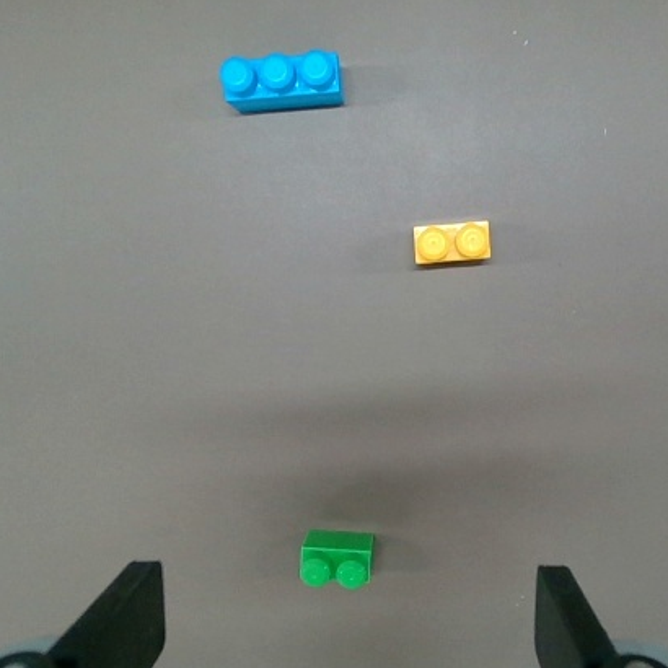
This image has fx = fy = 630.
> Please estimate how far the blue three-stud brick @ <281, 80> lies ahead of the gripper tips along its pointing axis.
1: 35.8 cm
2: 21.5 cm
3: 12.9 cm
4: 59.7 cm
1: 35.8 cm
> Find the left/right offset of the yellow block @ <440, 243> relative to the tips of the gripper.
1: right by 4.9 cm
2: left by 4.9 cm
1: right by 4.9 cm
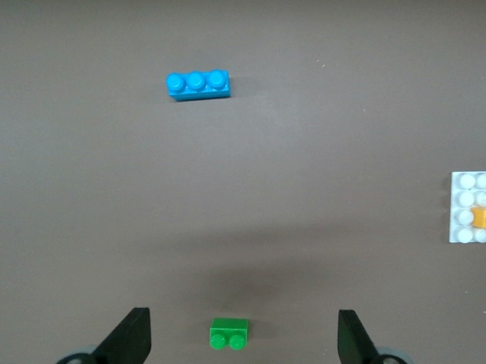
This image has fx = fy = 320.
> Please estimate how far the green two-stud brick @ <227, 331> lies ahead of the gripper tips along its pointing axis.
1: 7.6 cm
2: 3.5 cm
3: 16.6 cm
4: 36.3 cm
4: 36.3 cm
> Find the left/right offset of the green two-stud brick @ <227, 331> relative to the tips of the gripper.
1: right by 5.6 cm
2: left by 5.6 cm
2: left by 5.6 cm
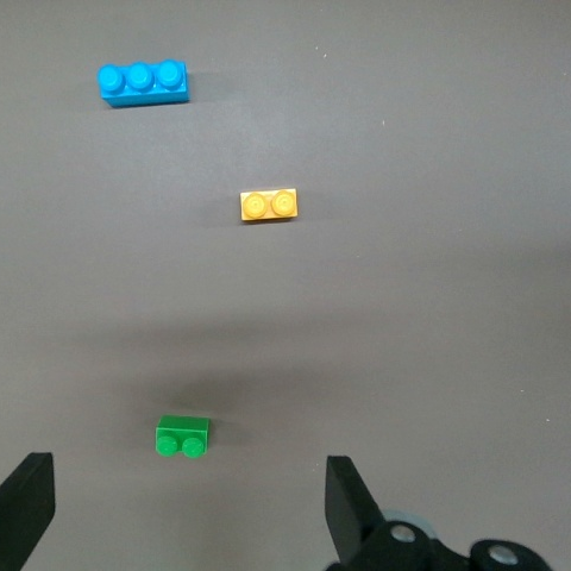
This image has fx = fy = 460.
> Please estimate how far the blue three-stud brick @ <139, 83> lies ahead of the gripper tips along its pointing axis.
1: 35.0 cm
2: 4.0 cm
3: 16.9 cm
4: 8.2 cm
1: 35.0 cm
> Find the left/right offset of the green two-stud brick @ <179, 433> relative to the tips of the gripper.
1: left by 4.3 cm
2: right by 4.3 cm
1: left by 4.3 cm
